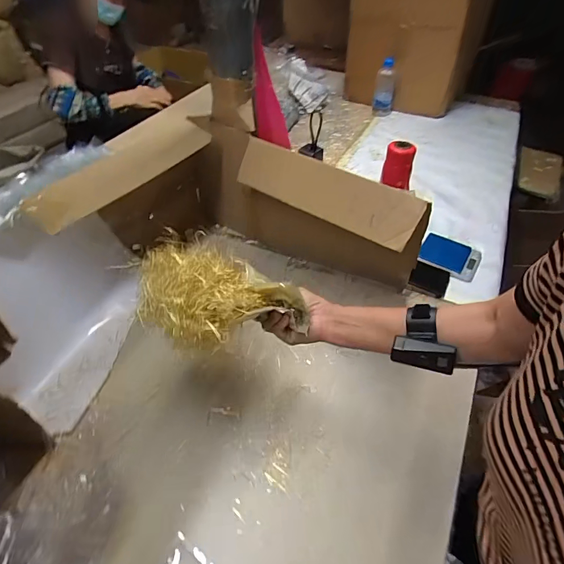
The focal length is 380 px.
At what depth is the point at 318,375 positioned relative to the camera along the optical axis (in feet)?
2.209

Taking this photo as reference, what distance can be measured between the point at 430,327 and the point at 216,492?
0.377m

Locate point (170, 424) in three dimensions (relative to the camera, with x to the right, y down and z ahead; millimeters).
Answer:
(-179, 231, 620)

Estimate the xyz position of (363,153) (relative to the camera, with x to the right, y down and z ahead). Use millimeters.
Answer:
(267, -420, 1258)

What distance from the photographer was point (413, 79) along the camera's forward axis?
143.9cm

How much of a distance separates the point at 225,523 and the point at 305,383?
23.9cm

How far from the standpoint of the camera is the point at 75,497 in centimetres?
52.6

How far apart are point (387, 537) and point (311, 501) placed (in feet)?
0.389

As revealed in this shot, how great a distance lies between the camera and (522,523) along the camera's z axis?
277mm

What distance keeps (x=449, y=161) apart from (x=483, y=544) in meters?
1.127

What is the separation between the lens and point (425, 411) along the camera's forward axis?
623 mm

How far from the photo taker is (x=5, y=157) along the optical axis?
5.938 ft

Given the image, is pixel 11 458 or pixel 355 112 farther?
pixel 355 112

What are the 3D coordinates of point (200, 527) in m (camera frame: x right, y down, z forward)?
(-0.109, 0.331, 0.518)

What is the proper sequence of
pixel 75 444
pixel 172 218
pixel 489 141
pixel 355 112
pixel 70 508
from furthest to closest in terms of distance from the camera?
pixel 355 112
pixel 489 141
pixel 172 218
pixel 75 444
pixel 70 508

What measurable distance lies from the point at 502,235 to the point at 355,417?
63.6cm

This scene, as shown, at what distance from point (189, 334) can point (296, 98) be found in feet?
4.431

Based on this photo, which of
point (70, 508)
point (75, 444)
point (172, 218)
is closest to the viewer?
point (70, 508)

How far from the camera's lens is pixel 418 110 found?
1534 mm

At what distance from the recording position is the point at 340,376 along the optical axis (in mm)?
666

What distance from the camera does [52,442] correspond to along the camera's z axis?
592 mm

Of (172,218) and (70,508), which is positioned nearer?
(70,508)

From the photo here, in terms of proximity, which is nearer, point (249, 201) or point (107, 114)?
point (249, 201)
